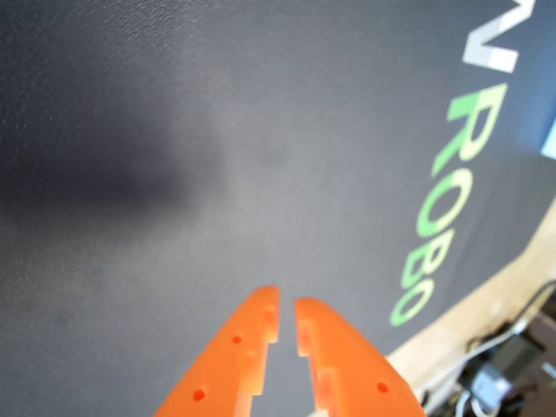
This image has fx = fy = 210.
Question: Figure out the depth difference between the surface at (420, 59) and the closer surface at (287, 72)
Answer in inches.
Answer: 1.4

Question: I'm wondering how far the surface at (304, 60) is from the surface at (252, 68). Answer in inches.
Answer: 1.2

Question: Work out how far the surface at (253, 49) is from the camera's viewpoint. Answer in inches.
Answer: 4.1

